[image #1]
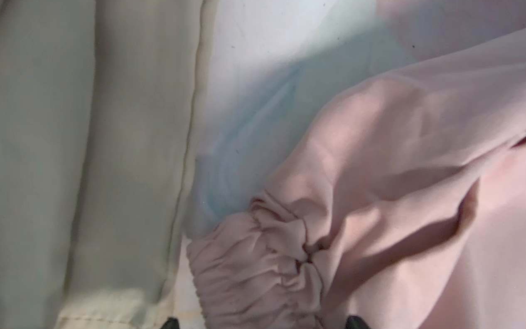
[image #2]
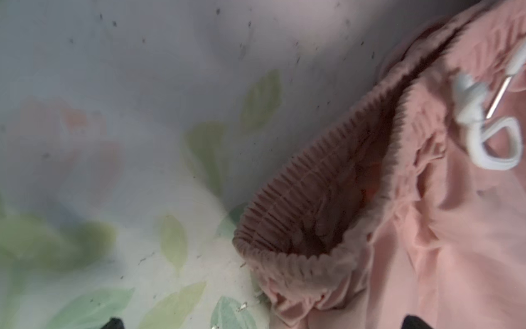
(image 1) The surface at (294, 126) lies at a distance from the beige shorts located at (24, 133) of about 10.1 cm.
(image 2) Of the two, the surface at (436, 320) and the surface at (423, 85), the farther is the surface at (436, 320).
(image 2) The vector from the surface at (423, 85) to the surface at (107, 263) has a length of 14.1 cm.
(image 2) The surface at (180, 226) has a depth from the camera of 12.3 cm.
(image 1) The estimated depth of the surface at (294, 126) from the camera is 13.3 cm.
